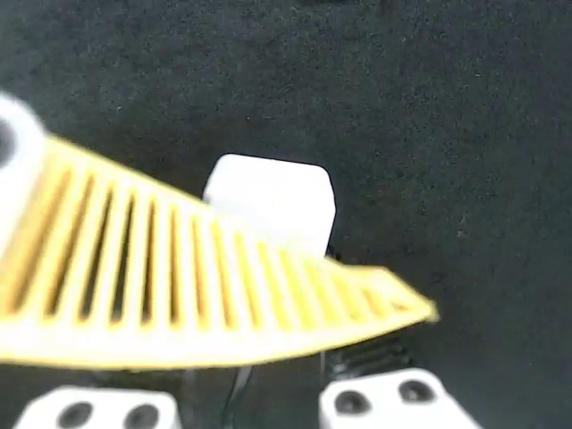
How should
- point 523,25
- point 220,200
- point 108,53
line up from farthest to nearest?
point 523,25 > point 108,53 > point 220,200

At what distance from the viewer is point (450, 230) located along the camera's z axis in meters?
0.231

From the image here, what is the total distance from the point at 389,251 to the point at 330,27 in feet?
0.399

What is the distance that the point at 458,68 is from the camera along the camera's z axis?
224 millimetres

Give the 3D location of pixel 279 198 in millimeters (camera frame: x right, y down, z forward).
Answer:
(0, -2, 82)

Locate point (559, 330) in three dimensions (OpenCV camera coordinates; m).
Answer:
(0.175, 0.077, 0.255)

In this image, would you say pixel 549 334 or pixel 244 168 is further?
pixel 549 334

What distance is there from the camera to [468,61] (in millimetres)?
226

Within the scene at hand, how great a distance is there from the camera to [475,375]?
24.2 centimetres

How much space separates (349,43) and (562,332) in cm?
22.1

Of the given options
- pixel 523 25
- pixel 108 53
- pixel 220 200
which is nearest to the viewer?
pixel 220 200

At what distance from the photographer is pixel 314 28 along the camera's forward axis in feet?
0.670

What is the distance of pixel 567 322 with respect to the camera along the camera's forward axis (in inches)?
10.08

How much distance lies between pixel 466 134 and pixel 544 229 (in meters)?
0.080

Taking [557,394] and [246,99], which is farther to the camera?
[557,394]

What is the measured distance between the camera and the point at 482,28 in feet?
0.743

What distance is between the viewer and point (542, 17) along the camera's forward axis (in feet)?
0.773

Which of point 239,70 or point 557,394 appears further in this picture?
point 557,394

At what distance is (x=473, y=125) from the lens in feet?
0.752

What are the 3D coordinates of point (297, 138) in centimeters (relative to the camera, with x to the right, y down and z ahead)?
(0.8, -3.5, 20.6)

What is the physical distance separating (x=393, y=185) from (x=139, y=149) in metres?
0.131

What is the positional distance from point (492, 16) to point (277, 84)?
0.430 feet

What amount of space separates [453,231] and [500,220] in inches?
1.23
